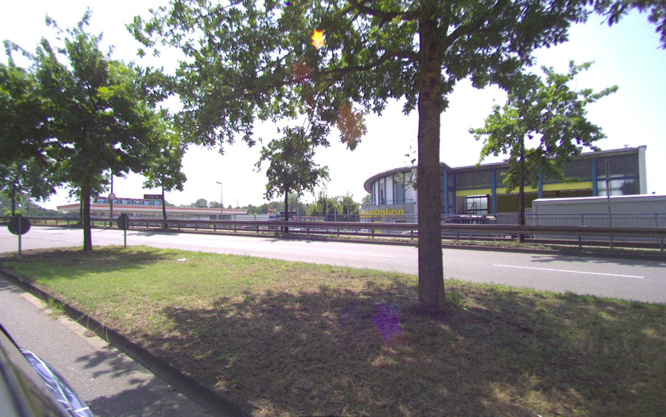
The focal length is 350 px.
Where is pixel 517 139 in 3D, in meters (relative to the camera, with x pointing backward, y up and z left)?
(-13.63, 2.59, -7.45)

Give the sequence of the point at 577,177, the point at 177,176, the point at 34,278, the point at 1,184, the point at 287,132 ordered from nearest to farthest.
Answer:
the point at 287,132 < the point at 34,278 < the point at 577,177 < the point at 177,176 < the point at 1,184

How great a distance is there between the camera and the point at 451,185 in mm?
32088

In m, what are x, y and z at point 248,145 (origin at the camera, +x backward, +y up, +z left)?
(-5.80, 1.01, 1.33)

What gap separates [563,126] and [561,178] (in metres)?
2.39

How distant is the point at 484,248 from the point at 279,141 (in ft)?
30.0

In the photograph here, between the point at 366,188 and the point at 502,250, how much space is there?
25.4m

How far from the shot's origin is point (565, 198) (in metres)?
14.7

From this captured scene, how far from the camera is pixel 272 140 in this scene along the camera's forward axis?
21.7ft

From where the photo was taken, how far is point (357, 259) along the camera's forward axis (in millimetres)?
10549

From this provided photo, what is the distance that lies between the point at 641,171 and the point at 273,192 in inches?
898

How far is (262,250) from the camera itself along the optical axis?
45.1 feet

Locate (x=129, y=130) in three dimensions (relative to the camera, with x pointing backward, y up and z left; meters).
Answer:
(-11.43, 2.45, 6.56)

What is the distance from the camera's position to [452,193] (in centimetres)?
2876

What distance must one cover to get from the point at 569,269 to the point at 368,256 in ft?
17.6

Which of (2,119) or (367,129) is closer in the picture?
(367,129)

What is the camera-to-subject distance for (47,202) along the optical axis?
41.1 meters

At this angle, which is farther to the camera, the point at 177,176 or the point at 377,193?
the point at 377,193

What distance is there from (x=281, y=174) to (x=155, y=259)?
10.6m

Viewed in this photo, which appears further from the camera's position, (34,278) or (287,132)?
(34,278)

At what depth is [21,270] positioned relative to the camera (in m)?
8.17

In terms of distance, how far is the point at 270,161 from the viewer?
69.0ft

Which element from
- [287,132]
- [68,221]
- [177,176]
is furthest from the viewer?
[68,221]
